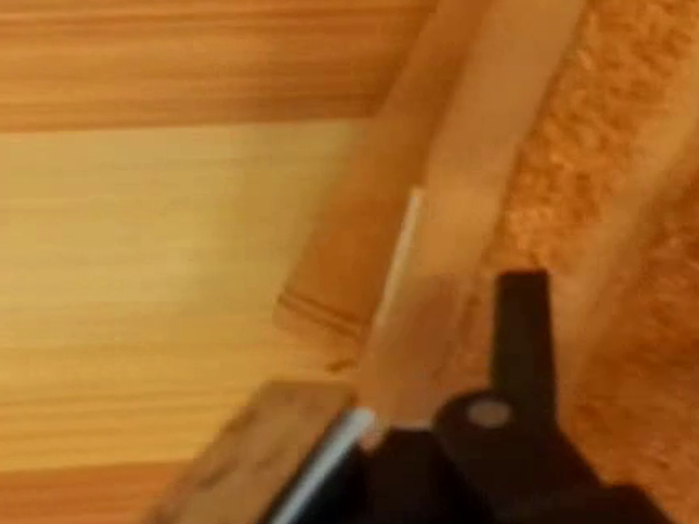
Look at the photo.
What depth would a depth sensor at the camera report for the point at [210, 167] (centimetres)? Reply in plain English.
Roughly 19.3 cm from the viewpoint.
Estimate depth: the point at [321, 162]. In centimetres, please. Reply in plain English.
Somewhere near 19.2 cm.
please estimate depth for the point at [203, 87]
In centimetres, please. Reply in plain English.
Approximately 18.8 cm.
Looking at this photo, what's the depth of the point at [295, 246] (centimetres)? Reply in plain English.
Close to 19.8 cm.
